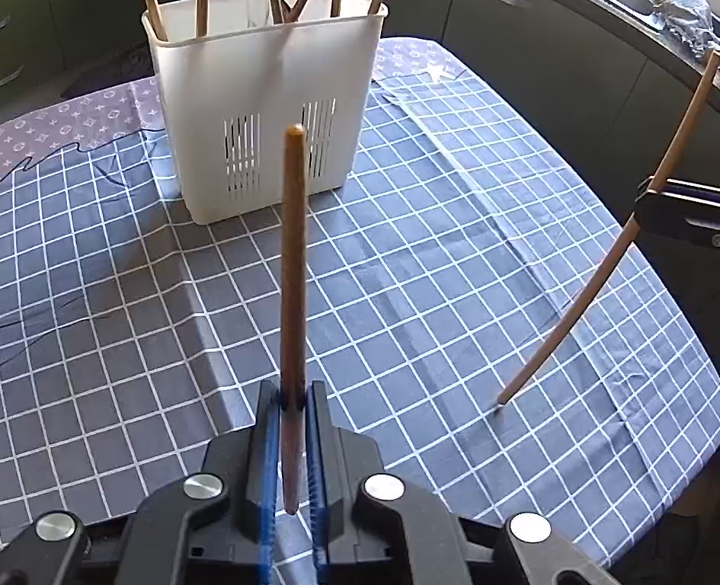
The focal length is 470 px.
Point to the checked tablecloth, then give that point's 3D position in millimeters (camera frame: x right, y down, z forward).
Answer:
(111, 317), at (-166, 18, 284)

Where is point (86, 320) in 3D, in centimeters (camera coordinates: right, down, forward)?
(-18.4, 2.0, 27.9)

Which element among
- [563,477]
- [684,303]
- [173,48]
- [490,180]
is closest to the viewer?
[173,48]

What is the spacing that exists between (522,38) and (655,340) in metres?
0.684

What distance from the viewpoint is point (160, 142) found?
0.378 meters

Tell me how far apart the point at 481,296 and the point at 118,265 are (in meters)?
0.269

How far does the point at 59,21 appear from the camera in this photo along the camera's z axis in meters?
1.241

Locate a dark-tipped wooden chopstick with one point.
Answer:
(292, 271)

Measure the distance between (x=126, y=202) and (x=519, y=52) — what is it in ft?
2.635

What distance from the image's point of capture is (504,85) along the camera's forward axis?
0.881 metres

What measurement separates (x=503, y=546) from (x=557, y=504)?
0.242 metres

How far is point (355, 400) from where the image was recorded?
28.4cm

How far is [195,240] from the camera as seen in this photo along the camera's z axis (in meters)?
0.329

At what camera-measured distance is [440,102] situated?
47.7 centimetres

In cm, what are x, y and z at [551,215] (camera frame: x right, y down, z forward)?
(18.0, -6.9, 40.8)

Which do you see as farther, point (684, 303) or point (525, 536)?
point (684, 303)

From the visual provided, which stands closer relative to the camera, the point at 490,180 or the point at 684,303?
the point at 490,180

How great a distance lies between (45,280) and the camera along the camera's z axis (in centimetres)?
28.8

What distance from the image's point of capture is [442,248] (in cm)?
36.2
